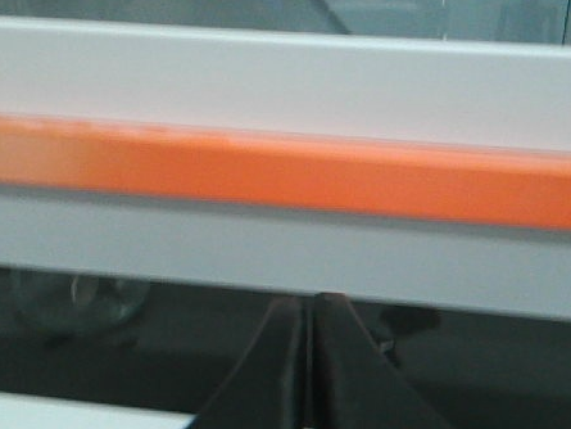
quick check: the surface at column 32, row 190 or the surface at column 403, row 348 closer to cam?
the surface at column 32, row 190
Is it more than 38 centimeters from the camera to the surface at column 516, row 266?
no
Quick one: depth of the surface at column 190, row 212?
24.3 centimeters
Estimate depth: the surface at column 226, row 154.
22.9 centimeters
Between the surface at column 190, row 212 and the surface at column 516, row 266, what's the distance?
12.3 centimeters
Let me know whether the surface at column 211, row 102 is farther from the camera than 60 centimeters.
no
